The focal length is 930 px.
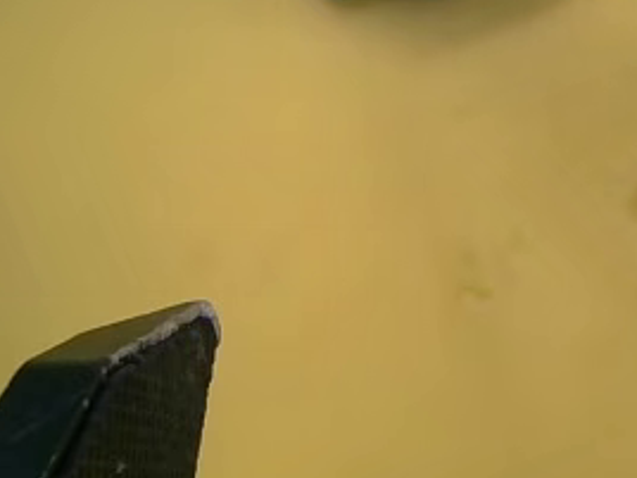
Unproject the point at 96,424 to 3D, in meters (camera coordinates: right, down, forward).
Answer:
(-0.017, 0.014, 0.074)

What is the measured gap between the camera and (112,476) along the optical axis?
7.6cm

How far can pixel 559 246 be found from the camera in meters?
0.196

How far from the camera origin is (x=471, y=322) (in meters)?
0.193

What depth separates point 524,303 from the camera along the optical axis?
0.192m

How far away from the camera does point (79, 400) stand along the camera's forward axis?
0.243 ft

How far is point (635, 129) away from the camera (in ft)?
0.661

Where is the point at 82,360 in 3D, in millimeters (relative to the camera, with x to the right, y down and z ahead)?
(-19, 10, 80)

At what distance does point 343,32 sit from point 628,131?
0.071m

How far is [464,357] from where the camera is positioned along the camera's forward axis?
7.46 inches

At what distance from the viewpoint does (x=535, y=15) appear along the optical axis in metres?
0.216

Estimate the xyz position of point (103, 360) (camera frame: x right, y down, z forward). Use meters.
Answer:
(-0.017, 0.010, 0.079)

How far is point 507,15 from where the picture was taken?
0.218 m
